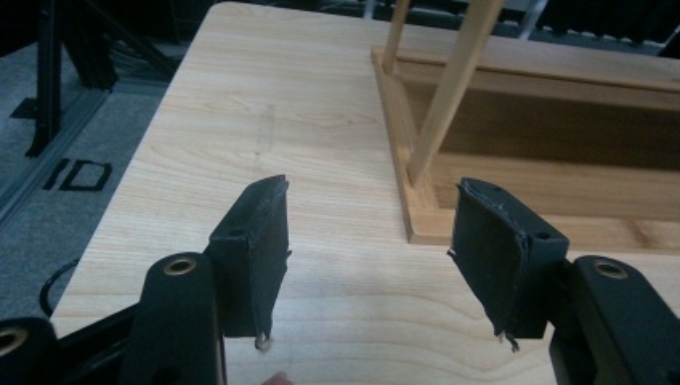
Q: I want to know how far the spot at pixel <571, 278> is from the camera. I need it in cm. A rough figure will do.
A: 7
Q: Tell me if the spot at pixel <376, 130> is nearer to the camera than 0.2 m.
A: no
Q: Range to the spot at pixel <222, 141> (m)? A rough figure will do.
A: 0.24
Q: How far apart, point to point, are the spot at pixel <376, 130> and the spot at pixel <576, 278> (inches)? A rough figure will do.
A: 8
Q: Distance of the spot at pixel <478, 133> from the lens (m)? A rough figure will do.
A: 0.28
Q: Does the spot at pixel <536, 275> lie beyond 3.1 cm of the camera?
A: yes
